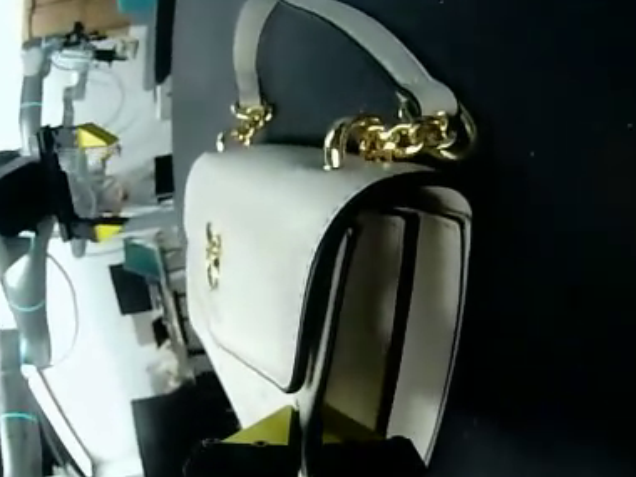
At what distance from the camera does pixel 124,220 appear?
32.3 cm.

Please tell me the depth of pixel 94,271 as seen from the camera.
287.2 cm.

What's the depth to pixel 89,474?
325.3 cm.

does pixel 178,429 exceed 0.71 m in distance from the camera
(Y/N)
Y.

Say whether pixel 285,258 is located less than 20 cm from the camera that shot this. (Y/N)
Y.

